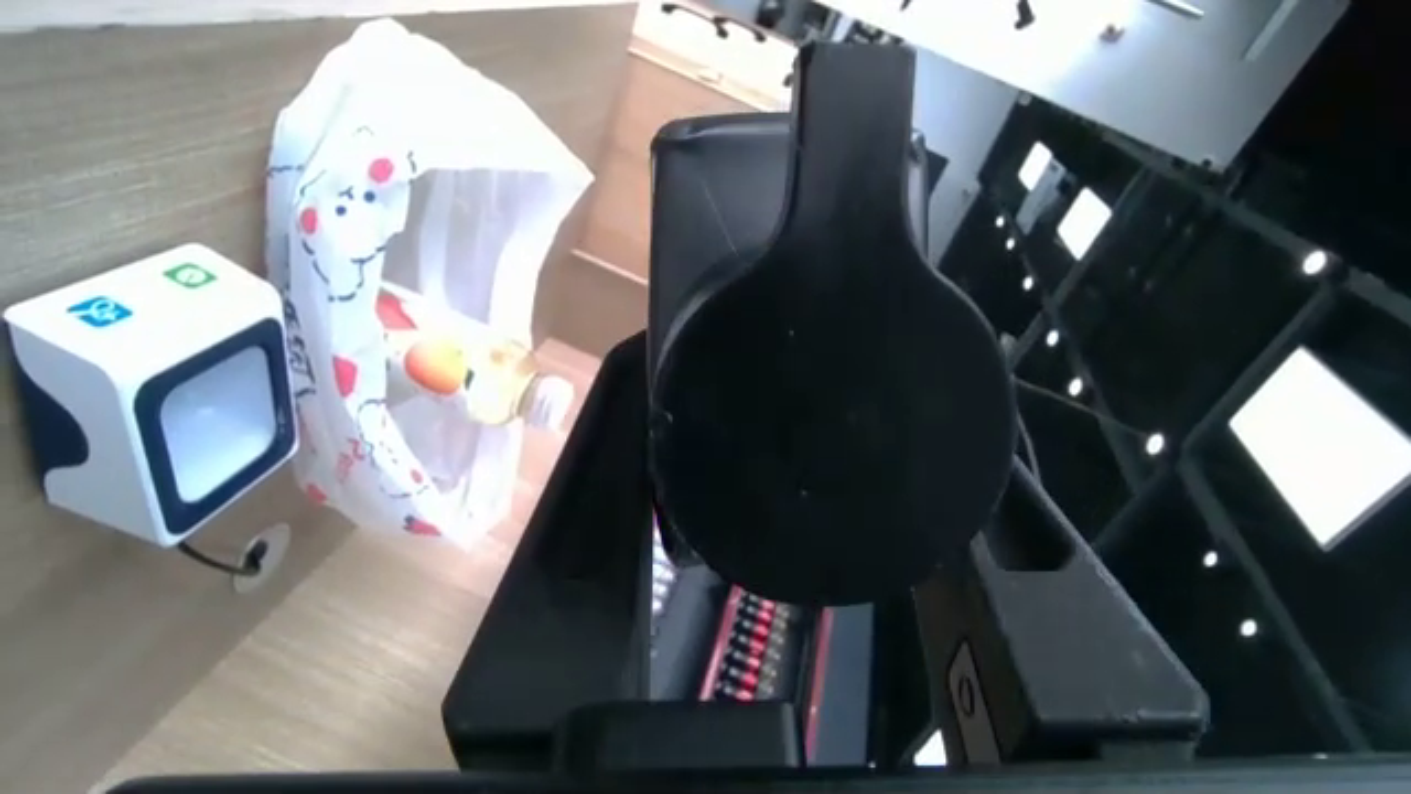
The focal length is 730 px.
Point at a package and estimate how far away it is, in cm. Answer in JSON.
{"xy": [448, 135], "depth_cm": 39.1}
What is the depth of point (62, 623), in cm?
38.0
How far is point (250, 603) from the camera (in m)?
0.556
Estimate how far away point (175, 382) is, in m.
0.305
